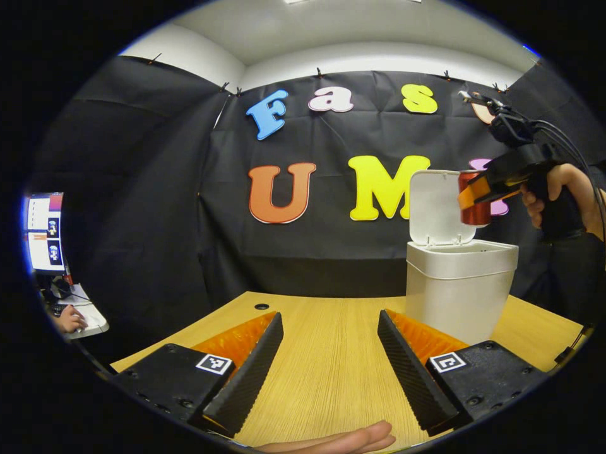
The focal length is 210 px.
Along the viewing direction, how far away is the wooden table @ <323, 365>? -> In camera coordinates, the wooden table @ <323, 365> has a depth of 309 millimetres.
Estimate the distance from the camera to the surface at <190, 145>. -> The distance from the camera to the surface at <190, 145> is 839 millimetres.
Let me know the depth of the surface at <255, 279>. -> The distance between the lens and the surface at <255, 279> is 788 millimetres.
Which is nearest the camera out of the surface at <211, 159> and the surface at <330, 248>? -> For the surface at <211, 159> versus the surface at <330, 248>, closer to the camera is the surface at <330, 248>.
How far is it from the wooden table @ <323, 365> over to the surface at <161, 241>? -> Measured point to point, the wooden table @ <323, 365> and the surface at <161, 241> are 805 millimetres apart.
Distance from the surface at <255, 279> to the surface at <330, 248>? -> A string stretched from the surface at <330, 248> to the surface at <255, 279> would measure 340 millimetres.
